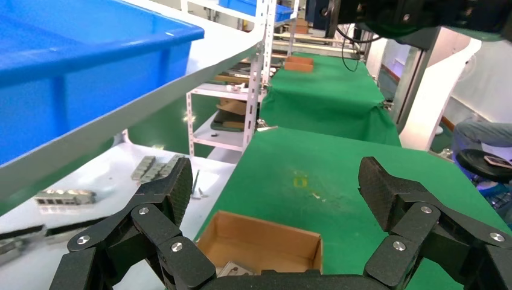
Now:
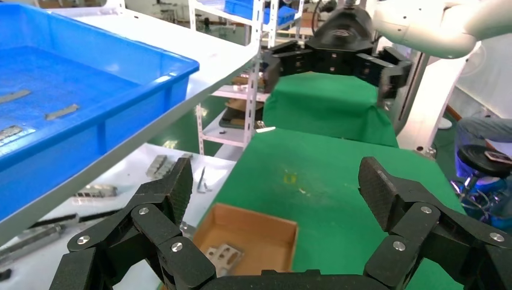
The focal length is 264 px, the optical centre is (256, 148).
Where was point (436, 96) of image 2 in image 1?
[436, 98]
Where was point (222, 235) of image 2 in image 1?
[227, 250]
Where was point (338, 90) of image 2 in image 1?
[338, 91]
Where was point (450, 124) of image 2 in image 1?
[441, 130]
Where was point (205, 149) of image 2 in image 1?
[195, 153]
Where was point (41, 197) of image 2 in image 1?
out of view
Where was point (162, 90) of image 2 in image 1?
[158, 51]
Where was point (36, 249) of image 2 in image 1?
out of view
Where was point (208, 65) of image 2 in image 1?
[205, 47]
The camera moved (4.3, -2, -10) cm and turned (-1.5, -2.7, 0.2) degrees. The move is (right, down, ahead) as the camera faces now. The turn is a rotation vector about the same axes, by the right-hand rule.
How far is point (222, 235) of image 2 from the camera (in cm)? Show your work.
Match in image 1: (227, 250)
Lens distortion: small
Without the rotation = (227, 250) rotated by (1.5, 2.7, -0.2) degrees = (240, 242)
Shift in x = 240 - 222 = 18 px
Pixels from centre = 240 - 256 = -16 px
Depth = (focal length * move right - pixels from centre * move ahead) / shift = (264 * 4.3 - (-16) * (-10)) / 18 = (1135.2 - 160) / 18 = 975.2 / 18 = 54.2 cm
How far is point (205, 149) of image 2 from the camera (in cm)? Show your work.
Match in image 1: (195, 153)
Lens distortion: small
Without the rotation = (195, 153) rotated by (1.5, 2.7, -0.2) degrees = (208, 146)
Shift in x = 208 - 205 = 3 px, too small to triangulate
Depth ~ 217.6 cm
